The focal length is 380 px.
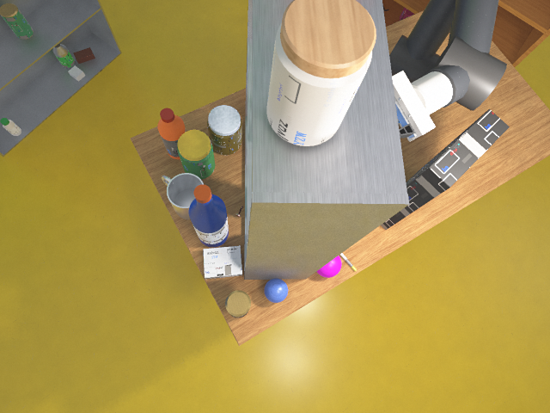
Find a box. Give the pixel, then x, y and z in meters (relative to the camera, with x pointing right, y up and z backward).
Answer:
(223,262), at (-0.124, -0.134, -0.911)

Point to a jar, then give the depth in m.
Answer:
(196, 153), 0.882 m

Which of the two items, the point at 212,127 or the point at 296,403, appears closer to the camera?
the point at 212,127

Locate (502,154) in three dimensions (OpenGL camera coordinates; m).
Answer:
(0.664, 0.152, -1.105)

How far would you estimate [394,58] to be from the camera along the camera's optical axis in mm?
912

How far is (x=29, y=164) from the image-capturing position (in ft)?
5.558

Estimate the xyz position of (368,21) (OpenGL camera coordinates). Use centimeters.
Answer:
(6.8, 13.4, -27.7)

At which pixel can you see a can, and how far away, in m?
(238, 304), 0.783 m

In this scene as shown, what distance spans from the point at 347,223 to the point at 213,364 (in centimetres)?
128.4

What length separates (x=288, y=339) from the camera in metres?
1.569

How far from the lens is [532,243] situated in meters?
1.797

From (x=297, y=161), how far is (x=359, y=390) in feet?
4.722

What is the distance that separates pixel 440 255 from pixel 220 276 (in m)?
1.217

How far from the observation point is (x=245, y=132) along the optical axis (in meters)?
1.040

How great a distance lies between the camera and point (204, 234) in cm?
82.0

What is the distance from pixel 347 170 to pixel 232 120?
603mm

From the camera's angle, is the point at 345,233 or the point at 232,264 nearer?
the point at 345,233

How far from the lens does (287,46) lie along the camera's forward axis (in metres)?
0.269

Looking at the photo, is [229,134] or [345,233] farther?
[229,134]

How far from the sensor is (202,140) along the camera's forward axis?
89.3 centimetres
